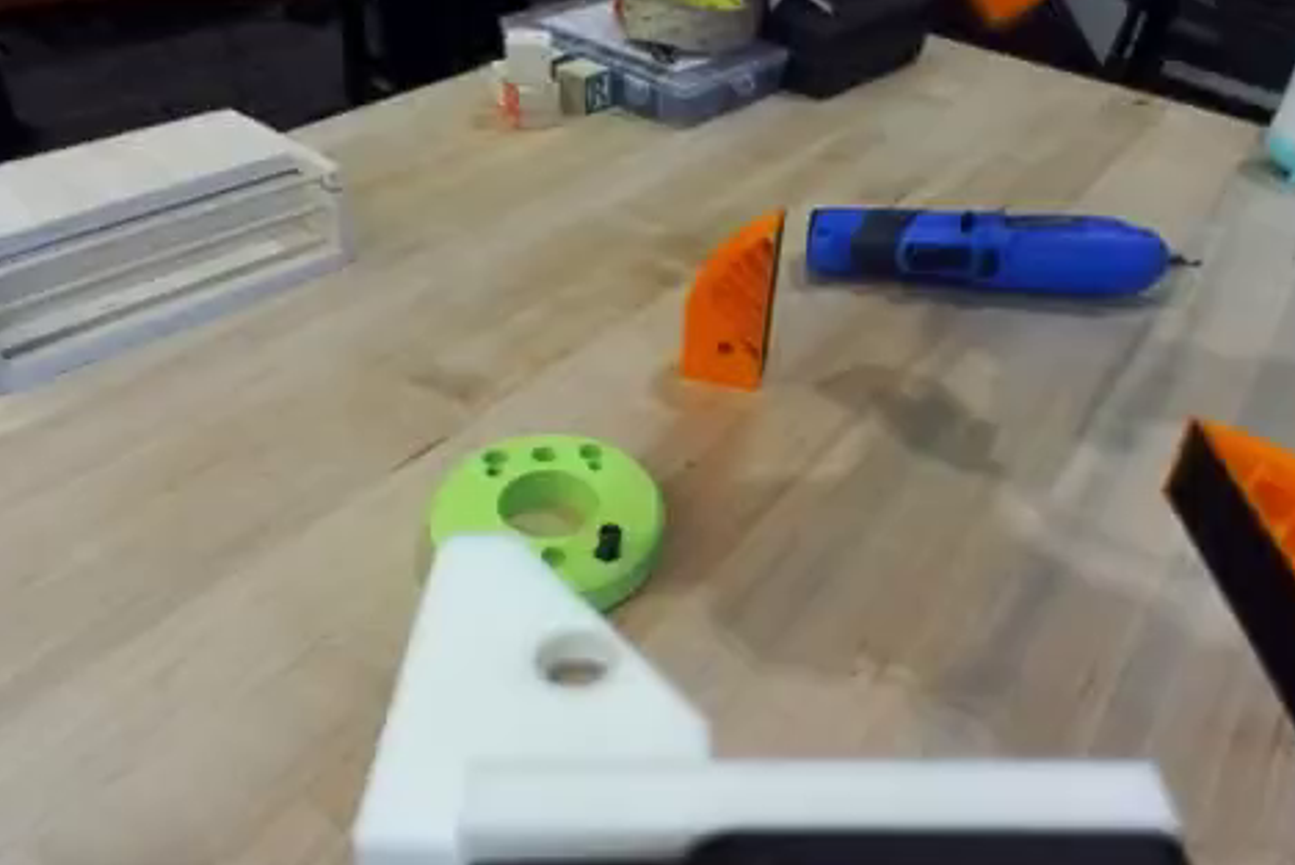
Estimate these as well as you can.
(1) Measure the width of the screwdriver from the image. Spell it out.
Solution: four centimetres
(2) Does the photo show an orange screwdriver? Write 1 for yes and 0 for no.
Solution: 0
